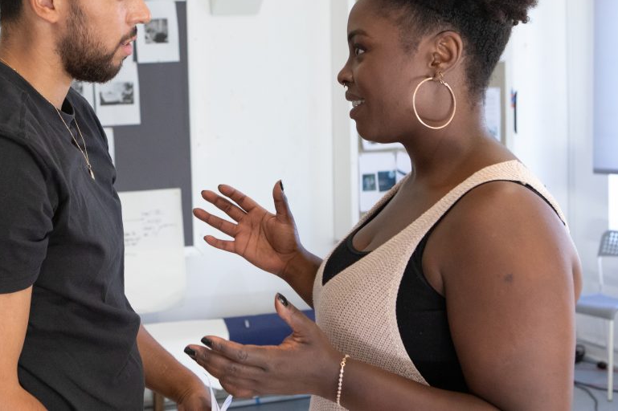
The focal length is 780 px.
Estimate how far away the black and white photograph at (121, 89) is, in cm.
360.0
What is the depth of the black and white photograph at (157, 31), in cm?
363.1
